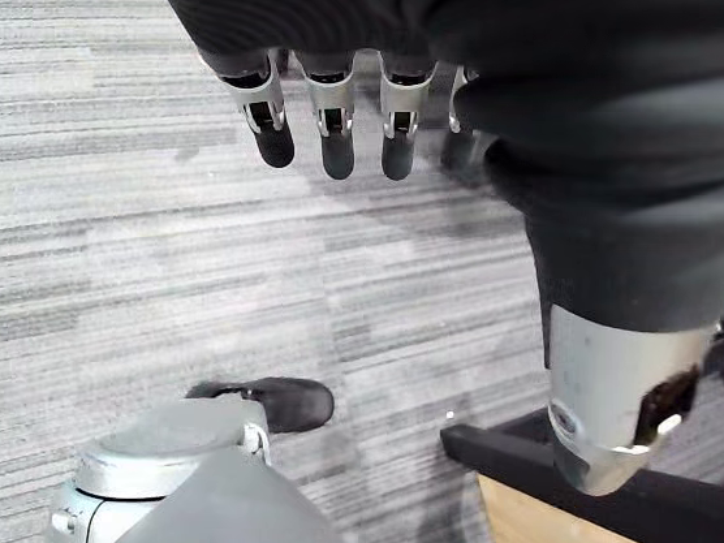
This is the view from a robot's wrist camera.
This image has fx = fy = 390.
Input: What's the distance to the floor @ (x=107, y=244) from the camera position? No need to be exact. Write numbers in words.
Output: five hundred ninety-nine millimetres
Input: Report the depth value at the point at (x=430, y=503). No need to be exact. Write numbers in words.
Output: six hundred eight millimetres
Input: Okay, the point at (x=80, y=348) versus the point at (x=581, y=304): which one's closer to the camera?
Output: the point at (x=581, y=304)
Input: Where along the depth axis is the point at (x=382, y=409), counting from the camera? No need to be exact. Write numbers in words.
Output: six hundred twenty-eight millimetres
Input: Would you say the point at (x=100, y=27) lies more than 500 millimetres from where the camera is? Write 1 for yes and 0 for no.
Output: 1
Input: Which one is deeper in the image, the point at (x=264, y=212) or the point at (x=205, y=46)?
Output: the point at (x=264, y=212)
